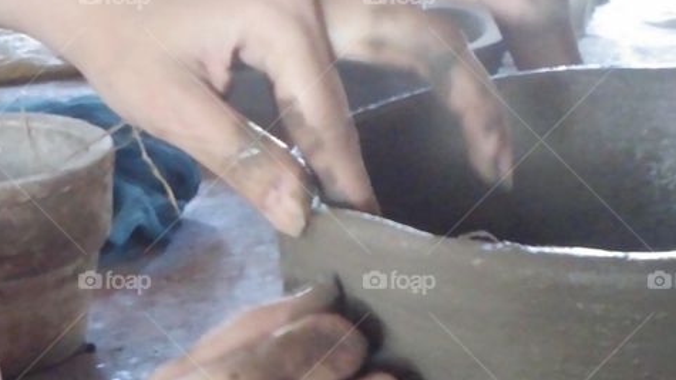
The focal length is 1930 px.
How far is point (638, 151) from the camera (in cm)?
95.2
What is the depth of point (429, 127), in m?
0.920
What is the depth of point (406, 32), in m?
0.865
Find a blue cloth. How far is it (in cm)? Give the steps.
Location: (130, 170)
Endpoints: (24, 98), (178, 218)
Size in the image = sqrt((178 - 24)**2 + (218 - 98)**2) = 195 px
Real size ~ 16.4 cm
Distance from the camera = focal length * real size / size in the image = 1930 * 16.4 / 195 = 162.3 cm
